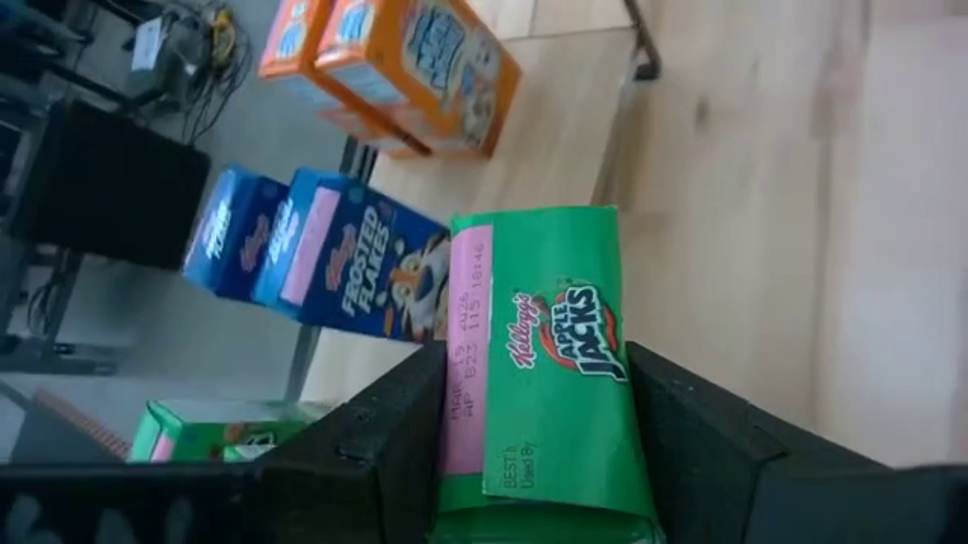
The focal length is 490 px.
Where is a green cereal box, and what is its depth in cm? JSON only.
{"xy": [542, 460], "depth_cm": 7.9}
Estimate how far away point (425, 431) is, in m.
0.082
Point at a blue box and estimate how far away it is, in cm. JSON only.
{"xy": [354, 277], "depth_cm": 24.4}
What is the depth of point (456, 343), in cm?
9.8
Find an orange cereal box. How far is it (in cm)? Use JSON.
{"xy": [412, 52], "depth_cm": 26.6}
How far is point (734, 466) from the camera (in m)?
0.063
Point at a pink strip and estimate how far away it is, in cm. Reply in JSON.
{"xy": [472, 256], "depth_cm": 10.8}
